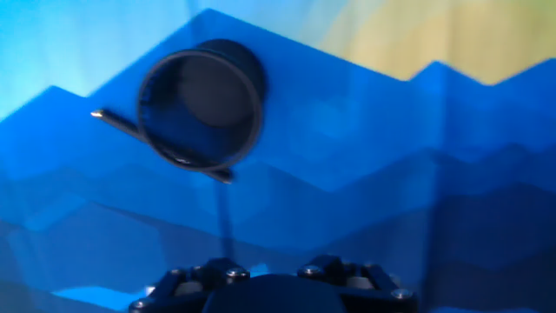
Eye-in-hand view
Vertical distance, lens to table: 361 mm
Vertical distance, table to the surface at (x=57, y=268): 0 mm
